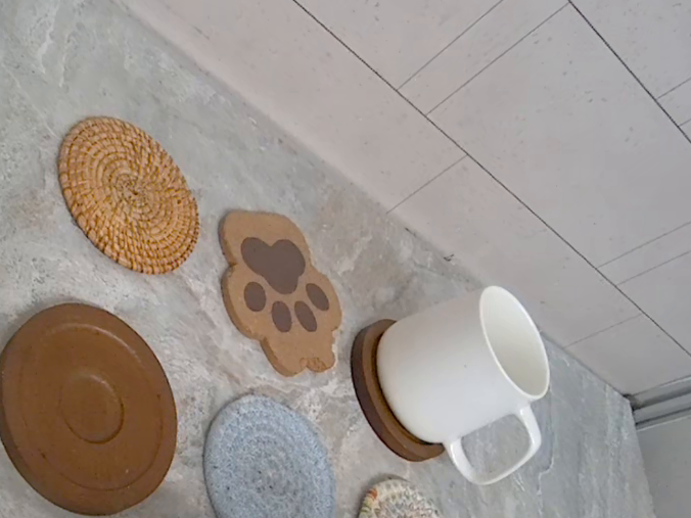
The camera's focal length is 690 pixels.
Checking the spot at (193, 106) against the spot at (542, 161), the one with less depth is the spot at (193, 106).
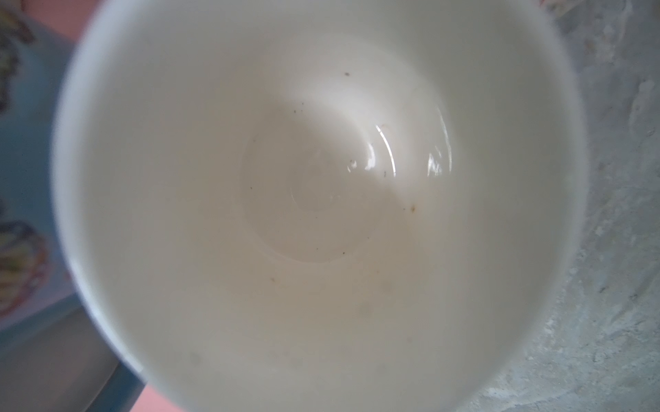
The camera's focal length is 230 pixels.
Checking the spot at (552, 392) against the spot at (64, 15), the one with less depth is the spot at (64, 15).
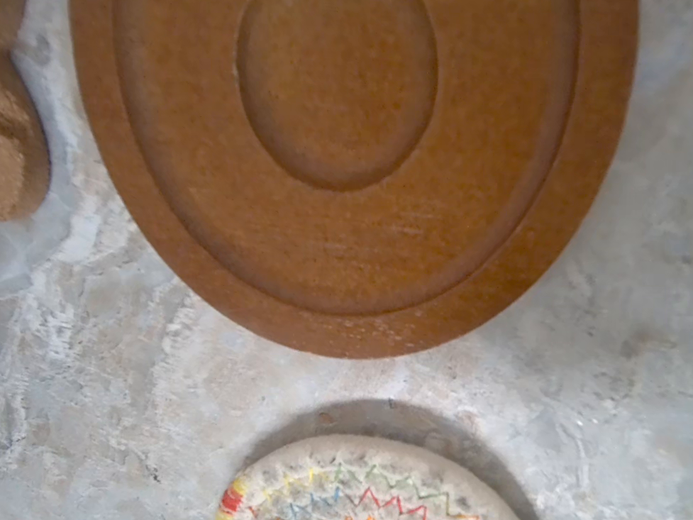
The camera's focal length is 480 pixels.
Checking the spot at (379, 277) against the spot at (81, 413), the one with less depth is the spot at (379, 277).
